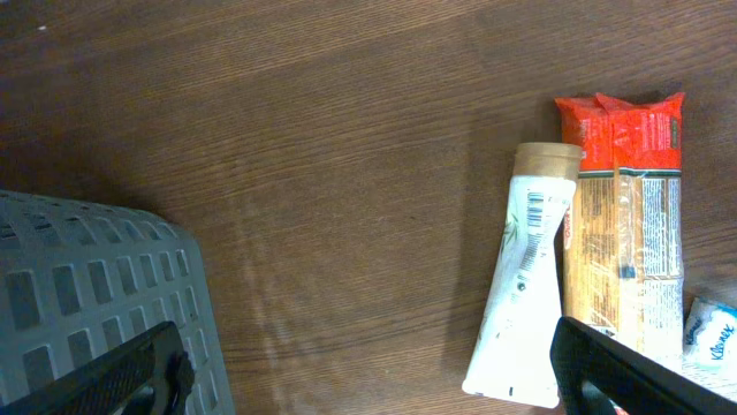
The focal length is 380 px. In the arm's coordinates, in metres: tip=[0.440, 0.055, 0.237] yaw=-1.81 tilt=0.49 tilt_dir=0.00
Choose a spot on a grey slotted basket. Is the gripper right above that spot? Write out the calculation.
Grey slotted basket: at (104, 271)
Where the gripper would land: (403, 252)
Gap right in the picture ≈ -0.174 m
Gap up in the picture ≈ -0.002 m
Picture right, in the arm's axes = (cos(yaw), sin(yaw)) = (cos(-1.81), sin(-1.81)) = (-0.237, -0.972)
Picture up, in the arm's axes = (-sin(yaw), cos(yaw)) = (0.972, -0.237)
Move = gap right · picture right + gap up · picture up = -0.174 · (-0.237, -0.972) + (-0.002) · (0.972, -0.237) = (0.039, 0.170) m
Goal = tip + move = (0.440, 0.055) + (0.039, 0.170) = (0.479, 0.225) m
Distance to move = √(0.039² + 0.170²) = 0.174 m
Lined up (within 0.02 m)? 0.174 ≥ 0.02, so no
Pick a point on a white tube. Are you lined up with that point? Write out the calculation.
White tube: at (510, 375)
Where the gripper would land: (403, 252)
Gap right in the picture ≈ 0.091 m
Gap up in the picture ≈ -0.098 m
Picture right, in the arm's axes = (cos(yaw), sin(yaw)) = (cos(-1.81), sin(-1.81)) = (-0.237, -0.972)
Picture up, in the arm's axes = (-sin(yaw), cos(yaw)) = (0.972, -0.237)
Move = gap right · picture right + gap up · picture up = 0.091 · (-0.237, -0.972) + (-0.098) · (0.972, -0.237) = (-0.117, -0.065) m
Goal = tip + move = (0.440, 0.055) + (-0.117, -0.065) = (0.323, -0.010) m
Distance to move = √((-0.117)² + (-0.065)²) = 0.134 m
Lined up (within 0.02 m)? 0.134 ≥ 0.02, so no
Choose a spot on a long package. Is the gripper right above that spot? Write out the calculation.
Long package: at (623, 280)
Where the gripper would land: (403, 252)
Gap right in the picture ≈ 0.172 m
Gap up in the picture ≈ -0.016 m
Picture right, in the arm's axes = (cos(yaw), sin(yaw)) = (cos(-1.81), sin(-1.81)) = (-0.237, -0.972)
Picture up, in the arm's axes = (-sin(yaw), cos(yaw)) = (0.972, -0.237)
Move = gap right · picture right + gap up · picture up = 0.172 · (-0.237, -0.972) + (-0.016) · (0.972, -0.237) = (-0.056, -0.163) m
Goal = tip + move = (0.440, 0.055) + (-0.056, -0.163) = (0.384, -0.108) m
Distance to move = √((-0.056)² + (-0.163)²) = 0.172 m
Lined up (within 0.02 m)? 0.172 ≥ 0.02, so no
